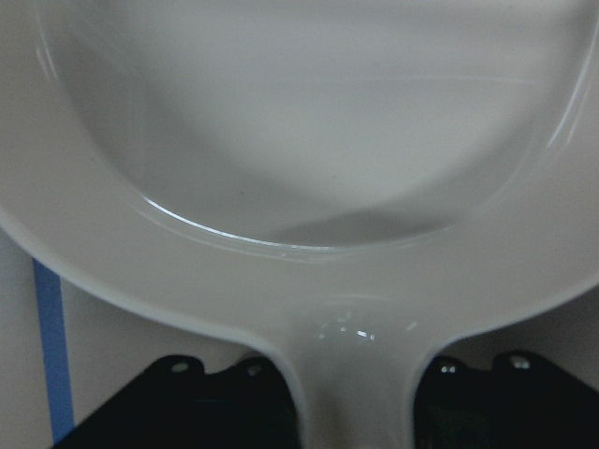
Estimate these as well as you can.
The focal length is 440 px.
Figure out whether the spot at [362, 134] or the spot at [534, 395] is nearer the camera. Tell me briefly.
The spot at [534, 395], it seems.

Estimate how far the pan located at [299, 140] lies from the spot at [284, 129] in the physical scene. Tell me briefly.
Roughly 0.7 cm in a straight line.

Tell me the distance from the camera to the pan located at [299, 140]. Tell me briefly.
Estimated at 16.2 cm.

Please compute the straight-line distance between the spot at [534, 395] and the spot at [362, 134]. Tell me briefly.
About 10.2 cm apart.

